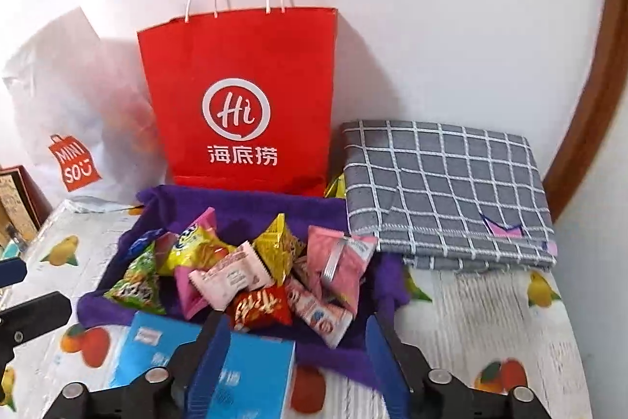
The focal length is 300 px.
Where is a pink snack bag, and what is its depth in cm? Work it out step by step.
Position in the image: (331, 251)
Endpoints: (306, 258), (362, 275)
Apparent size = √((362 − 306)² + (275 − 258)²) = 59 px
Real size ≈ 6.1 cm
Depth = focal length × real size ÷ apparent size = 300 × 6.1 ÷ 59 = 31.0 cm
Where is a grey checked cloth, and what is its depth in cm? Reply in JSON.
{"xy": [444, 196], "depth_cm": 37.6}
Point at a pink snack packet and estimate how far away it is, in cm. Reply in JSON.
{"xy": [242, 271], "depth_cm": 31.5}
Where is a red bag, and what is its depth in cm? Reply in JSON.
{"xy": [242, 82], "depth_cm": 29.8}
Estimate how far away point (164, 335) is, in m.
0.237
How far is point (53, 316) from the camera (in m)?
0.109
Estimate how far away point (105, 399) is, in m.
0.064
